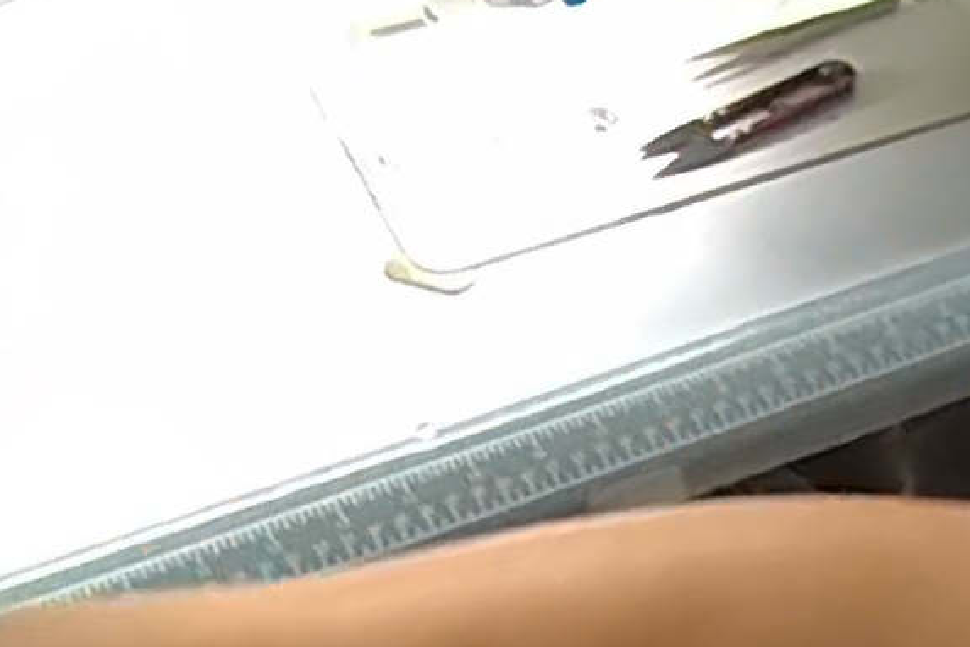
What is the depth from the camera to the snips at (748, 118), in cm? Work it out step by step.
Edges: (651, 159), (855, 68)
Actual size across the line of sight: about 10.2 cm
Size in pixels = sqrt((855 - 651)^2 + (159 - 68)^2) = 223 px
Focal length: about 1310 px
Depth = focal length * actual size / size in pixels = 1310 * 10.2 / 223 = 59.9 cm
